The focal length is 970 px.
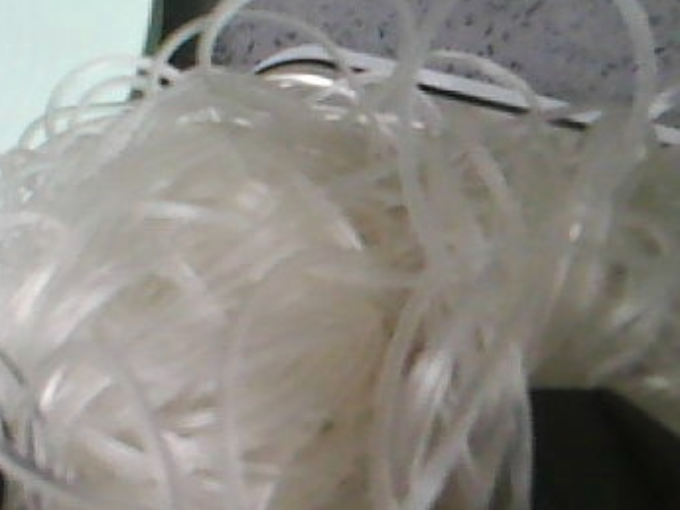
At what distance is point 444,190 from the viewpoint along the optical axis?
0.118m

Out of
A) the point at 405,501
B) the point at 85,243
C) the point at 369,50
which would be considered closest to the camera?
the point at 405,501

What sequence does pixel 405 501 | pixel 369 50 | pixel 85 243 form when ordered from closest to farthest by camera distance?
pixel 405 501 → pixel 85 243 → pixel 369 50

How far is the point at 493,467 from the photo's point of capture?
9.7 cm

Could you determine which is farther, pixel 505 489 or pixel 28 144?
pixel 28 144

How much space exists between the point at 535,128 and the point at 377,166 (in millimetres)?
24

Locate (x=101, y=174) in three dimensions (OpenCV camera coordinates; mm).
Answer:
(-30, -10, 121)

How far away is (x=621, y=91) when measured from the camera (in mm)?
213

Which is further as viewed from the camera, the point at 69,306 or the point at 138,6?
the point at 138,6

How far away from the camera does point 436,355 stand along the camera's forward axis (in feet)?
0.338

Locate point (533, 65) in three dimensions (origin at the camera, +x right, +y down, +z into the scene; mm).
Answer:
(42, -42, 220)

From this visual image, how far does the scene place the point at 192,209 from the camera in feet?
0.381

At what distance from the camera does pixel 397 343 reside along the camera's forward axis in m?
0.104

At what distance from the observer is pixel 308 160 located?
121 mm

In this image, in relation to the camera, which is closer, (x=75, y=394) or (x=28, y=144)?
(x=75, y=394)

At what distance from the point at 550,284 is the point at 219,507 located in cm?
4.4

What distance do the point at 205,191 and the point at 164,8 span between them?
0.151m

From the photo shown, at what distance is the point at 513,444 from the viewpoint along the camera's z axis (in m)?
0.097

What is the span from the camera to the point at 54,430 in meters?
0.101

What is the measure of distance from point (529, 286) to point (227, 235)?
0.035 metres

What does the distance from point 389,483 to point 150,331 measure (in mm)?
31

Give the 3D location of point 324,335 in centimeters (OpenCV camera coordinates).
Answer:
(-0.2, 0.9, 10.6)
